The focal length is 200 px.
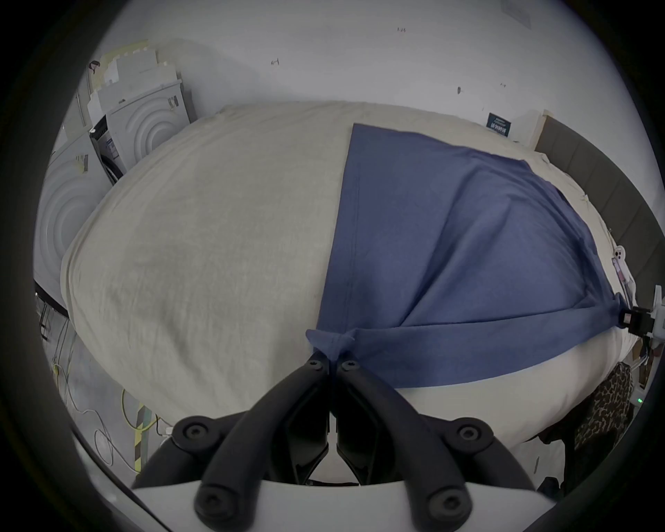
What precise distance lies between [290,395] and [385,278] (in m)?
0.106

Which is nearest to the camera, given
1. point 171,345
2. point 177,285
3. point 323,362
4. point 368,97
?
point 323,362

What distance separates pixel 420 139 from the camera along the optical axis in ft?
1.060

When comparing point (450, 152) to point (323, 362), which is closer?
point (323, 362)

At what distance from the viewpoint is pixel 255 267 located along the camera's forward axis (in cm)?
15.5

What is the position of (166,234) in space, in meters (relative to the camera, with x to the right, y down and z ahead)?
(-0.207, -0.040, 0.185)

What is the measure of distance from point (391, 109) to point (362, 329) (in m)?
0.836

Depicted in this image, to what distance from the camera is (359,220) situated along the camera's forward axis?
182 millimetres

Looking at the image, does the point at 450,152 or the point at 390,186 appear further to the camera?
the point at 450,152

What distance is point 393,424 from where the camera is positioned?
4.8 cm

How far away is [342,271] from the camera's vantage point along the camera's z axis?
14.9 cm

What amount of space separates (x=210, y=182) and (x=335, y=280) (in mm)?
258

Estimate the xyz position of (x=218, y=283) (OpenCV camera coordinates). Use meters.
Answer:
(-0.096, 0.014, 0.145)

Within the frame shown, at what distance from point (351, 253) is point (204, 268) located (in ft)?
0.435

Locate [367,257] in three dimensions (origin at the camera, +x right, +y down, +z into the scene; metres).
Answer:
(0.028, -0.008, 0.157)

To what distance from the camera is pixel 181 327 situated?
12.2 centimetres

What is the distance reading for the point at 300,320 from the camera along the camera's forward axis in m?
0.129

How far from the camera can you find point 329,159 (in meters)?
0.262

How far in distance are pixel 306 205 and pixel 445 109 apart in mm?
1142

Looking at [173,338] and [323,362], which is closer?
[323,362]

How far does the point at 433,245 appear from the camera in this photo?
162 mm

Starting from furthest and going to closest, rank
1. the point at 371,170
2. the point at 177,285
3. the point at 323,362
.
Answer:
the point at 371,170, the point at 177,285, the point at 323,362

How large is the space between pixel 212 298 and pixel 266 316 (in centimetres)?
5.2
